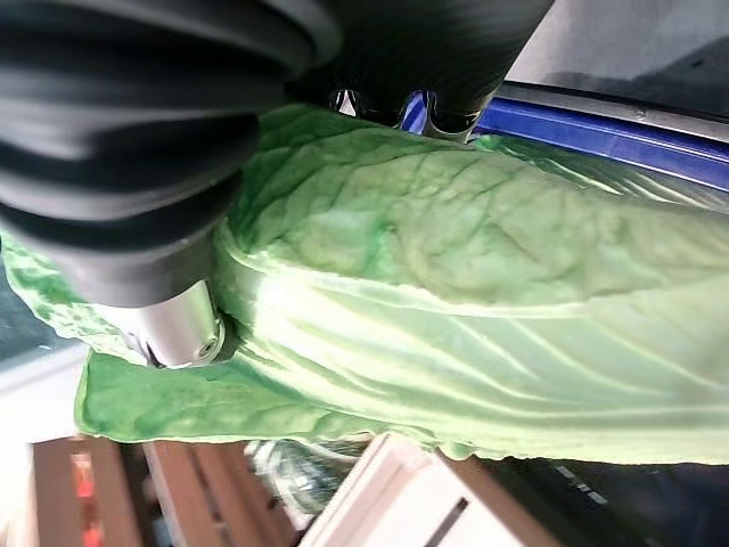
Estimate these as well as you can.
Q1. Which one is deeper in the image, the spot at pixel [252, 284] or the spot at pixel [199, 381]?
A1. the spot at pixel [199, 381]

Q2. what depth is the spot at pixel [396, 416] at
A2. 9cm

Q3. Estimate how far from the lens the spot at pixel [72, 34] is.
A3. 4cm

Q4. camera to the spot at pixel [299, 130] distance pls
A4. 9cm

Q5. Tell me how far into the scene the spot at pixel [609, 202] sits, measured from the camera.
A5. 7cm

